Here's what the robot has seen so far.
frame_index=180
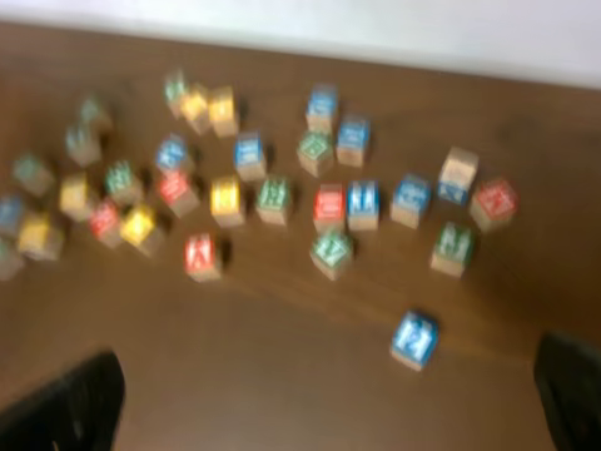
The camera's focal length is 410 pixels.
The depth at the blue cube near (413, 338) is 34.4 cm.
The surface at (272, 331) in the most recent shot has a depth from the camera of 40.0 cm.
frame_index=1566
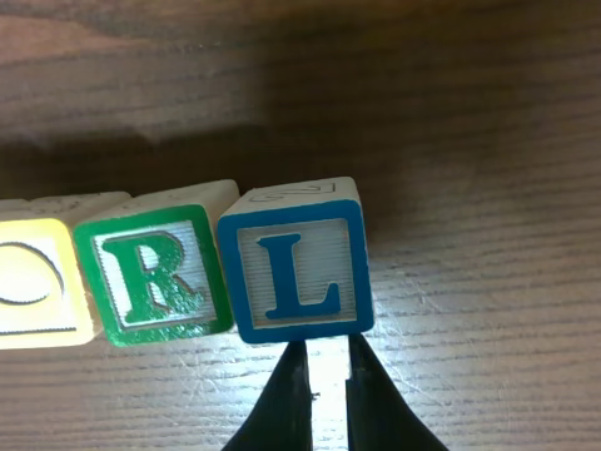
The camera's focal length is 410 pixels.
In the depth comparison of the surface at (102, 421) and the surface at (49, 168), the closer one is the surface at (49, 168).
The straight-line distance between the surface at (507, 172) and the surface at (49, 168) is 12.5 cm.
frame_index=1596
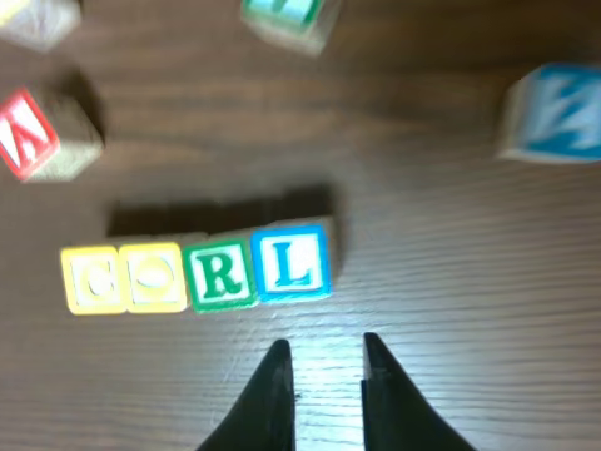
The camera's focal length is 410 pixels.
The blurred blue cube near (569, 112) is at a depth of 13.6 cm.
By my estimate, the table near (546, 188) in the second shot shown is 10.6 cm from the camera.
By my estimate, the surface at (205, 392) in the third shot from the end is 38.5 cm from the camera.
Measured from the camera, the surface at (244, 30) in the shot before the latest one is 10.2 cm away.
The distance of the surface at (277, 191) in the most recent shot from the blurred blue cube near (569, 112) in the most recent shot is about 12.1 cm.
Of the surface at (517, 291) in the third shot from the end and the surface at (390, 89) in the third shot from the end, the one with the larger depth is the surface at (390, 89) in the third shot from the end.
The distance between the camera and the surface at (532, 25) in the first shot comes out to 42.9 cm.
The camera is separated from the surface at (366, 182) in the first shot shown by 45.9 cm.
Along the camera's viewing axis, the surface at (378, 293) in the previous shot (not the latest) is 11.7 cm out.
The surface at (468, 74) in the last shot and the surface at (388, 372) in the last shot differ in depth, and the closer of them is the surface at (388, 372) in the last shot.
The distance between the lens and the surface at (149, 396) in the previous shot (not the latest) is 13.2 cm.
